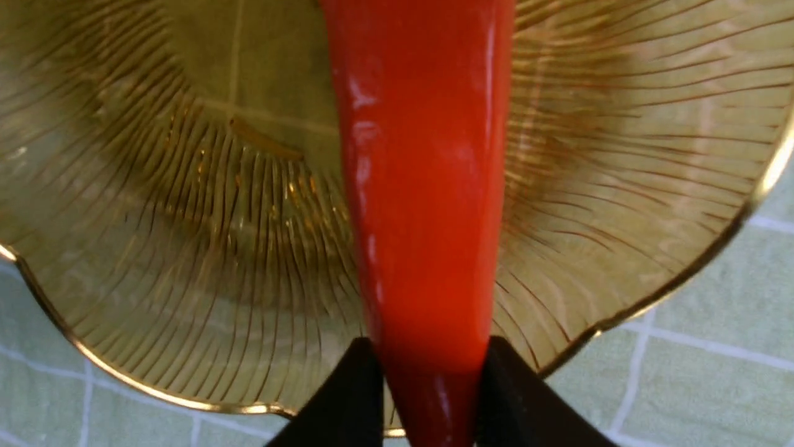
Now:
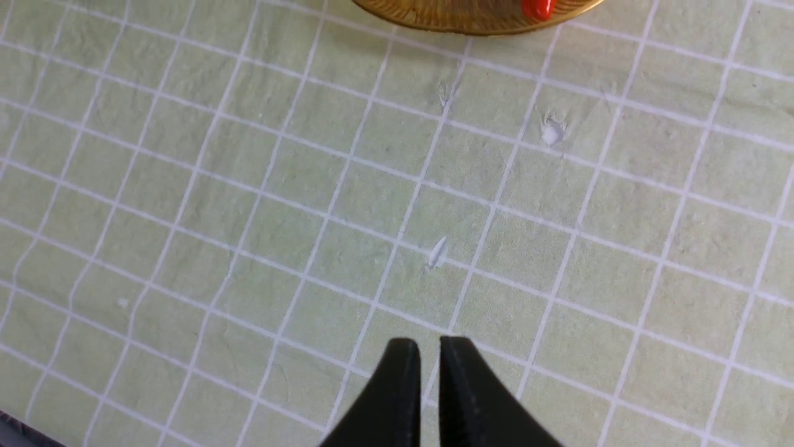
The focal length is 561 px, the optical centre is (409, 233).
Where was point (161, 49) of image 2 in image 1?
out of view
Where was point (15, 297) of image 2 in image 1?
out of view
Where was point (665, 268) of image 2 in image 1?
out of view
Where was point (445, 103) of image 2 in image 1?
hidden
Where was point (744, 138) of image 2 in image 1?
out of view
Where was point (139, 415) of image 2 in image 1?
out of view
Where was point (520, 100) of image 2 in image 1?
hidden
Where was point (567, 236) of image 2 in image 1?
out of view
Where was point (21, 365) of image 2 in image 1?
out of view
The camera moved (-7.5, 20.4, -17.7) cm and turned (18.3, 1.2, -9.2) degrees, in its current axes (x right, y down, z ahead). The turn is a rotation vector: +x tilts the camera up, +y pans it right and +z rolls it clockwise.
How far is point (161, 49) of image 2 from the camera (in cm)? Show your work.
Same point in image 1: out of view, so can't triangulate
Estimated depth ≈ 39.1 cm
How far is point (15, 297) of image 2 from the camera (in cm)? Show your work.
Same point in image 1: out of view, so can't triangulate
Estimated depth ≈ 38.6 cm
